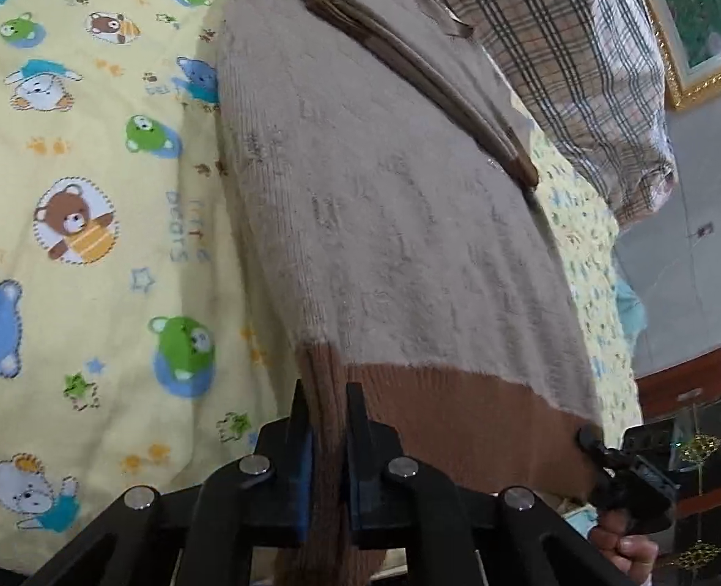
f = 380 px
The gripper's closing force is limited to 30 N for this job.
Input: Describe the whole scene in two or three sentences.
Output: A knitted garment in greyish beige with a brown band lies on a yellow sheet printed with cartoon animals, and a black gripper is at its near edge. A second black device, with a person's fingers by it, is at the right side of the garment. Plaid fabric and part of a gold-framed picture are visible at the upper right.
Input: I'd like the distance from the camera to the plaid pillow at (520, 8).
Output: The camera is 45.8 cm from the plaid pillow at (520, 8).
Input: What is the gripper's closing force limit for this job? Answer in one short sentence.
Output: The closing force limit is 30 N.
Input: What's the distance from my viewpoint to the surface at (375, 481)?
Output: Looks like 7.6 cm.
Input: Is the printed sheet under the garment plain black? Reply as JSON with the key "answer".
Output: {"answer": "no"}
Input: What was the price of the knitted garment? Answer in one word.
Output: Unknown
